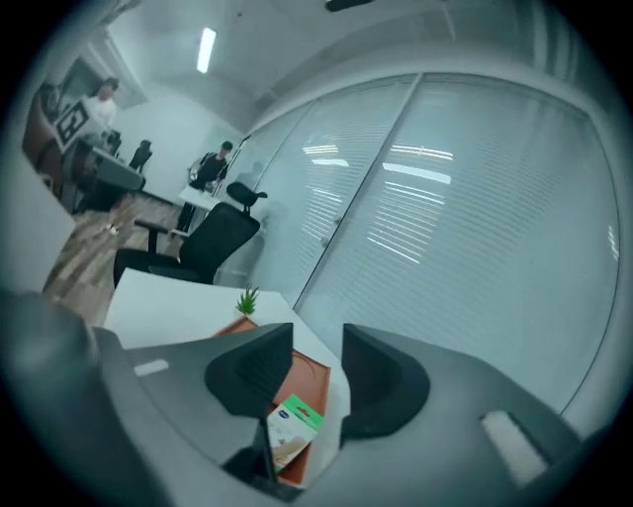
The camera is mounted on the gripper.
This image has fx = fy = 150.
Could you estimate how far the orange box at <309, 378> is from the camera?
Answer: 10.7 in.
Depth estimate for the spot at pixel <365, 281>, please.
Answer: 18.4 in.
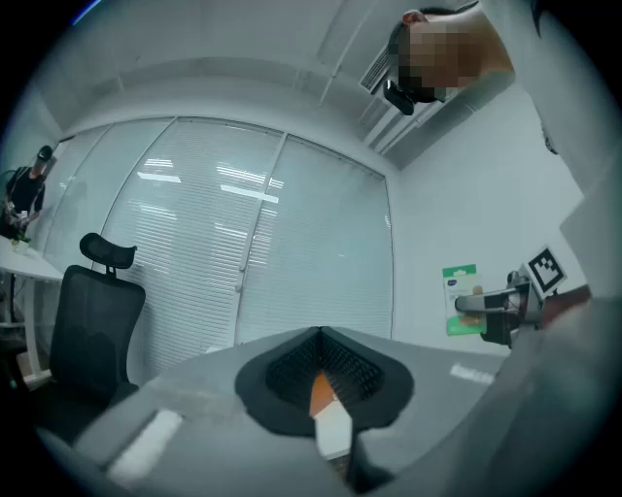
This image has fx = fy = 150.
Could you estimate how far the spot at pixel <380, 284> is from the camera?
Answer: 38.4 in.
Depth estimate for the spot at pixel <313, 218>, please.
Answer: 36.2 in.
